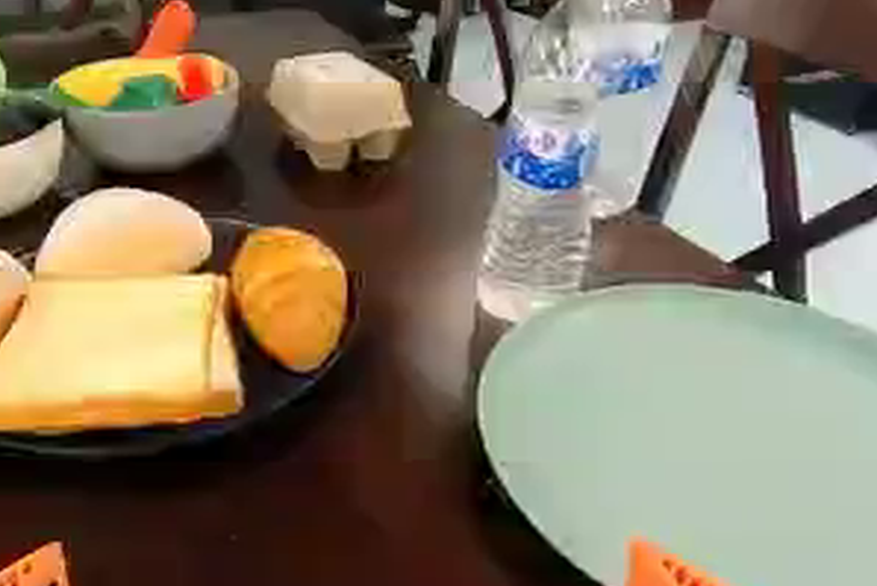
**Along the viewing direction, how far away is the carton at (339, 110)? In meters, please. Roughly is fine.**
It's roughly 0.59 meters from the lens.

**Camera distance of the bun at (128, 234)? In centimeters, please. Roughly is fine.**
Maybe 43 centimeters.

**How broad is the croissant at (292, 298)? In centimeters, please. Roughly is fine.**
About 8 centimeters, judging by the image.

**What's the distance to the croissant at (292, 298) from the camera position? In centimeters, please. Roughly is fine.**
Its depth is about 38 centimeters.

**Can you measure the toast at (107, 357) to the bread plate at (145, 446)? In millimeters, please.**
About 51 millimeters apart.

